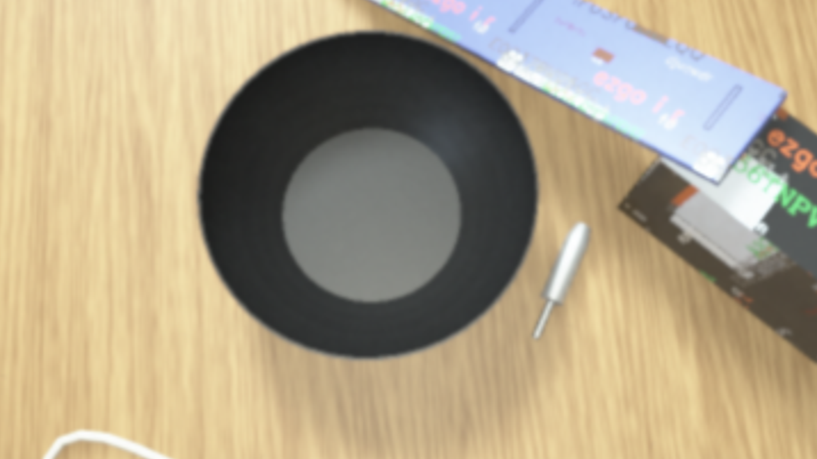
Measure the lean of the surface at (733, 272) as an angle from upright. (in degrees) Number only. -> 0
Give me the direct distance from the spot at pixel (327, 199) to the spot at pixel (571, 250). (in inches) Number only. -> 4
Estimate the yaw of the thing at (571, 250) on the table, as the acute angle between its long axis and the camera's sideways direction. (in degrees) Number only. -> 65
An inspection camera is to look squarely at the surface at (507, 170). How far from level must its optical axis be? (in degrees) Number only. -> 31
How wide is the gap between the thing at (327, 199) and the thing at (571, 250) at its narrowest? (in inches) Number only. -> 1
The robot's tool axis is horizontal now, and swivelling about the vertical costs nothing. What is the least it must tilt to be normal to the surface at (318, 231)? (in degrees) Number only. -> 90
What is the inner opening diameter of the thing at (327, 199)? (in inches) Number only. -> 5
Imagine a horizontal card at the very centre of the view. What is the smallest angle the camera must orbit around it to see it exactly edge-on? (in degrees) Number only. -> 77
